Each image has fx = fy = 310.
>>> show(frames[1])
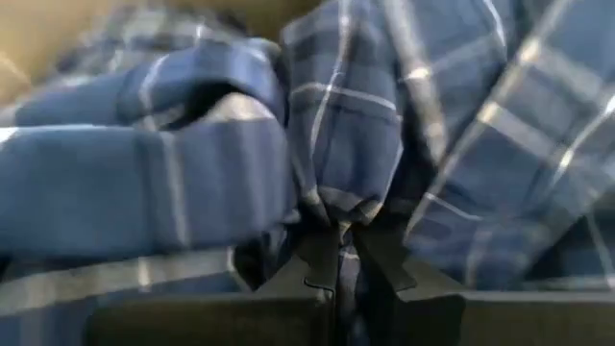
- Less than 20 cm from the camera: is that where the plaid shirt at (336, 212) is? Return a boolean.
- true
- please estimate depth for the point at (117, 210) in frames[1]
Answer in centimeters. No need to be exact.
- Close to 8 cm.
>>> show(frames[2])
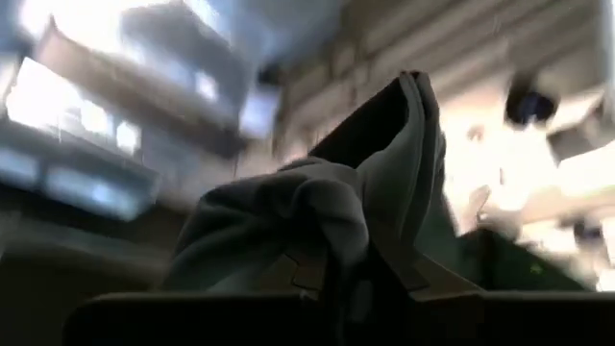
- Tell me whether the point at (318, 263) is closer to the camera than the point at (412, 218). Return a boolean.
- true
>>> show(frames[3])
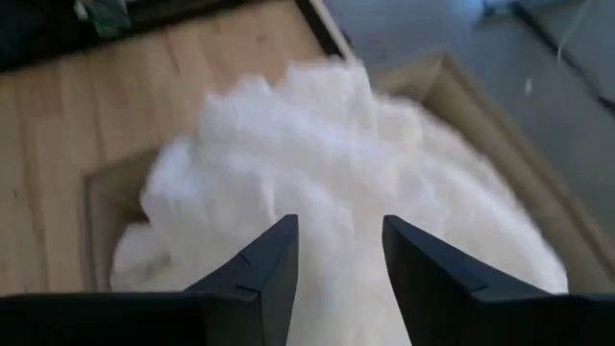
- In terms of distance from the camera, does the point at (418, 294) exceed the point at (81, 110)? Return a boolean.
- false
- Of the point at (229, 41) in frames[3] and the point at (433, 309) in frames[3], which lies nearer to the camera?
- Closer: the point at (433, 309) in frames[3]
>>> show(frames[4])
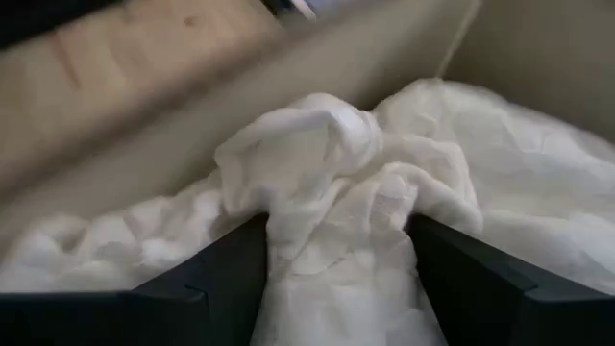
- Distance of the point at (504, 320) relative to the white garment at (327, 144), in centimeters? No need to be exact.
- Close to 6 cm.
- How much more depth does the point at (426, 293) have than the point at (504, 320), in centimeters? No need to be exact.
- It's 3 cm deeper.
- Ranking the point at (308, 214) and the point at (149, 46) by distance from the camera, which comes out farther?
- Looks like the point at (149, 46).
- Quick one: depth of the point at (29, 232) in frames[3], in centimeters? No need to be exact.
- I'd say 39 cm.
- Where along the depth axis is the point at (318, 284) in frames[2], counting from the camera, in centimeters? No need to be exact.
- That's 6 cm.
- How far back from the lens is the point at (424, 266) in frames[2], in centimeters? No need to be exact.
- 7 cm, roughly.
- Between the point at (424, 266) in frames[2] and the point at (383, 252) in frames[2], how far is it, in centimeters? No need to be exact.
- I'd say 1 cm.
